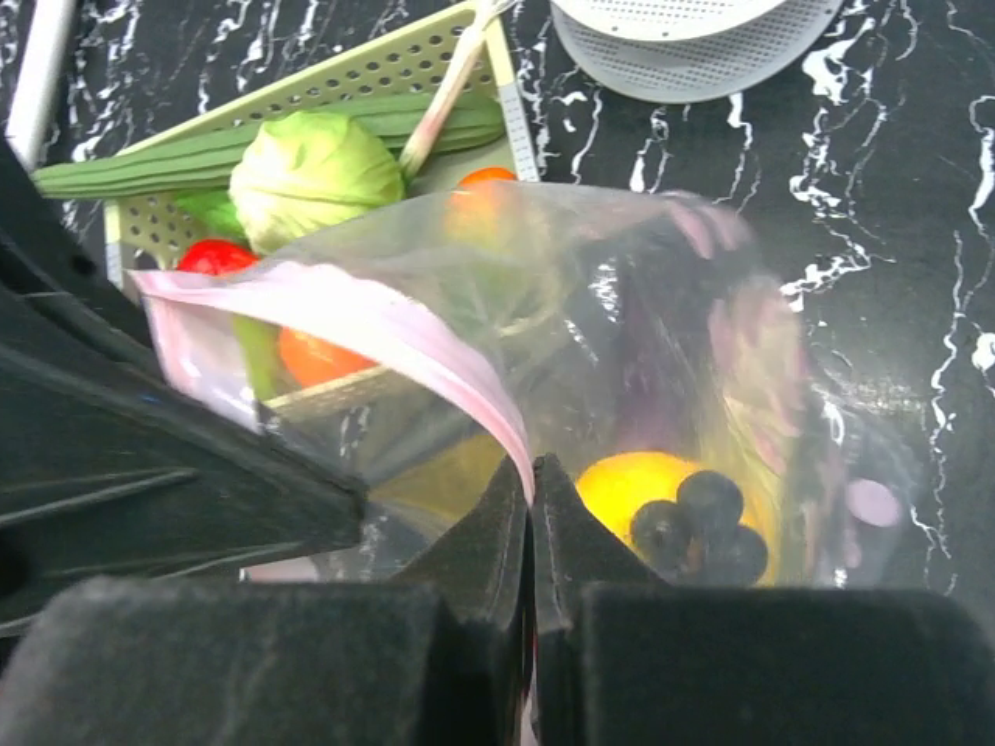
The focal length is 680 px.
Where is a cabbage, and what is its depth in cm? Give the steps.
Pixel: (316, 174)
Edge pixels: (232, 201), (380, 141)
Span in the image = √((380 − 232)² + (201 − 141)²) = 160 px
Physical span ≈ 9.1 cm
Depth = focal length × physical span ÷ span in the image = 680 × 9.1 ÷ 160 = 38.7 cm
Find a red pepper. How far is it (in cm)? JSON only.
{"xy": [215, 257], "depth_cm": 46.2}
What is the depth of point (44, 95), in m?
0.59
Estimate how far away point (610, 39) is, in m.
0.43
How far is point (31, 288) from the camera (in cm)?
13.2
